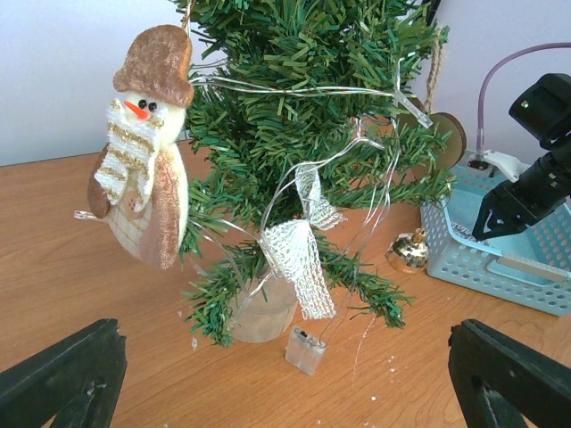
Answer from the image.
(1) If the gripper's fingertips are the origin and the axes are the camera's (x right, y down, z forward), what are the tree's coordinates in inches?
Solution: (-0.1, -4.3, 2.2)
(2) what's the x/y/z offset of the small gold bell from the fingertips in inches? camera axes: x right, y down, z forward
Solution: (4.3, 0.0, 8.4)
